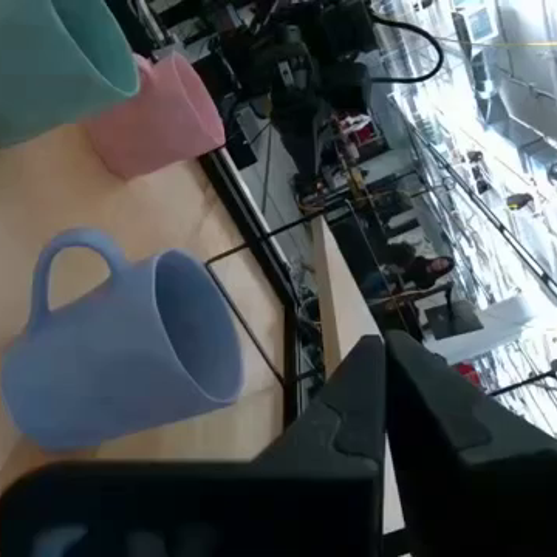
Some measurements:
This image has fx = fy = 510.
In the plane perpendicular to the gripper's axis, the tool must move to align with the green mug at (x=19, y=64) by 17cm left and 7cm up.
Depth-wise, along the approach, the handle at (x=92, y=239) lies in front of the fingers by 13cm.
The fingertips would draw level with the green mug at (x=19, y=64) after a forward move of 19cm.
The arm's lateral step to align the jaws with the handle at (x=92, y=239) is 12cm left.
